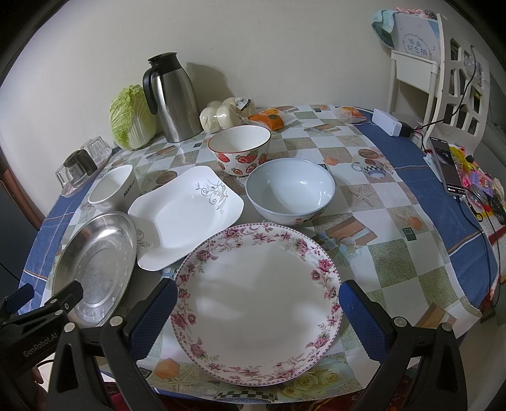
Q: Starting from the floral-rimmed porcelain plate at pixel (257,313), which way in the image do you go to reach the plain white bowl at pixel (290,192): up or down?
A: up
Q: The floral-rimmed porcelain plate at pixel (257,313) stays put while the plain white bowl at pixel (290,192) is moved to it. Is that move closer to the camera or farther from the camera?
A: closer
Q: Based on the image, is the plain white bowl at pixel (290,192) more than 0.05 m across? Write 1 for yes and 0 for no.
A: 1
